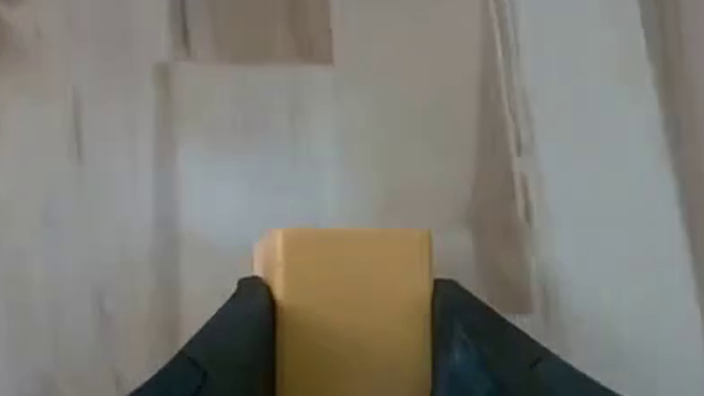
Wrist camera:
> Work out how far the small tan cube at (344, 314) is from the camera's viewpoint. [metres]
0.095 m
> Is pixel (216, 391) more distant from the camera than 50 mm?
Yes
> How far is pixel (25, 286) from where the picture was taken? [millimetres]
111 mm
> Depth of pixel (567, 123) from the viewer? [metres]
0.149 m
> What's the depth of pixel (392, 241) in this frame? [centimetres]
9.9 cm
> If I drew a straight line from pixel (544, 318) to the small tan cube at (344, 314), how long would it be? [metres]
0.060 m
